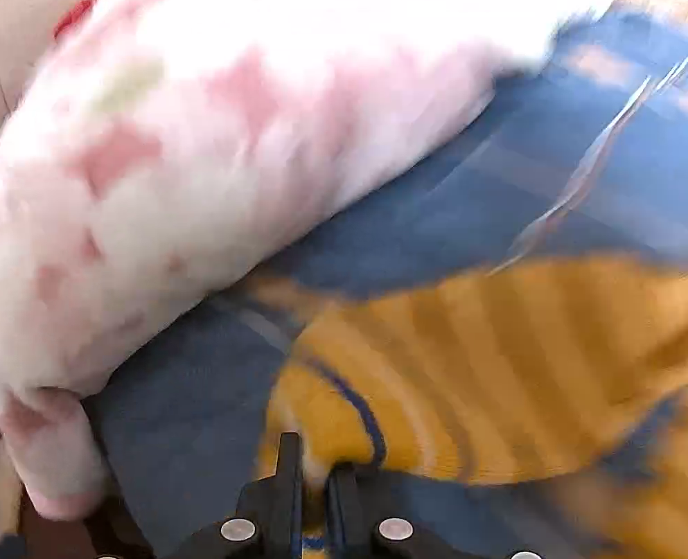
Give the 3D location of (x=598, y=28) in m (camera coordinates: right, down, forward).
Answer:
(0.312, -0.315, 0.385)

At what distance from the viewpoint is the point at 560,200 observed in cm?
25.8

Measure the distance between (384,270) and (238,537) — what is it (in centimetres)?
20.2

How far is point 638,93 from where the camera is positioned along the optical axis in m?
0.301

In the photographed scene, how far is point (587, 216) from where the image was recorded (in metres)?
0.244

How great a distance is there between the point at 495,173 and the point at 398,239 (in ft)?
0.304

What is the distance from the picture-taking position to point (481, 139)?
317 millimetres

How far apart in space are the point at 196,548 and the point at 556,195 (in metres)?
0.284

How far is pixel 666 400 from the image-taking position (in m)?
0.149

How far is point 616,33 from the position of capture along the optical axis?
1.218ft

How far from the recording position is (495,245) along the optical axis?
247 mm

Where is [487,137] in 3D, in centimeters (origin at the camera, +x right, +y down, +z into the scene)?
(11.5, -11.5, 31.7)

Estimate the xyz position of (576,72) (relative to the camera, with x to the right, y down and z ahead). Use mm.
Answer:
(228, -209, 339)

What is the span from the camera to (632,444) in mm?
147

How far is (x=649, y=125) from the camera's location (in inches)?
10.91

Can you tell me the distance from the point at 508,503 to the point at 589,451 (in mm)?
43
